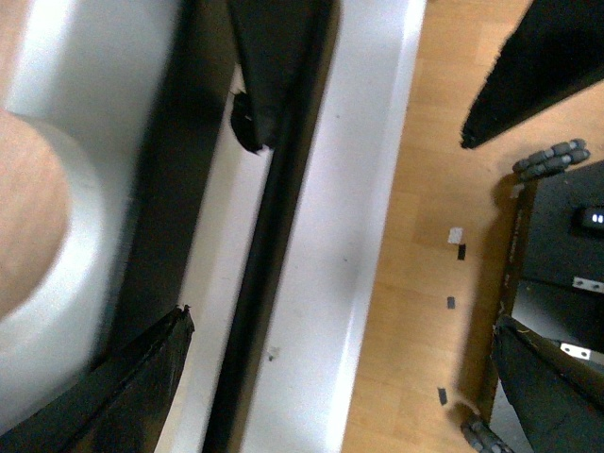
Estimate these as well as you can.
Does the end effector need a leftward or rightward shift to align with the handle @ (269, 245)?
I'd say left.
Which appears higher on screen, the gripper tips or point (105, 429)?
The gripper tips are higher in the photo.
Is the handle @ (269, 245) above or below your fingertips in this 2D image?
The handle @ (269, 245) appears above the fingertips in the 2D image.
